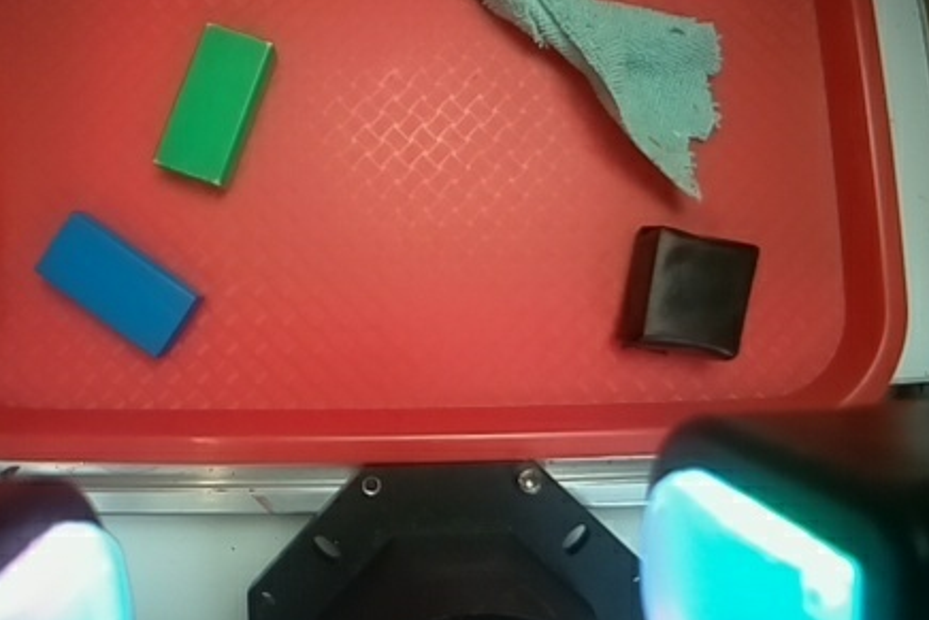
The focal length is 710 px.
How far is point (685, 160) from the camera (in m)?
0.278
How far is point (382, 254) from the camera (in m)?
0.283
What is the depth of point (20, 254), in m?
0.281
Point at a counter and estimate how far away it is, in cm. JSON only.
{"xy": [919, 103], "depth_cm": 29.1}
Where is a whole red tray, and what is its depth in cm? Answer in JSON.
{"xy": [408, 425], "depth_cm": 26.8}
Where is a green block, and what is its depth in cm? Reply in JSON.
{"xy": [216, 103], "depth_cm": 27.5}
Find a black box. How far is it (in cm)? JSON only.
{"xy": [687, 290], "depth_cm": 26.7}
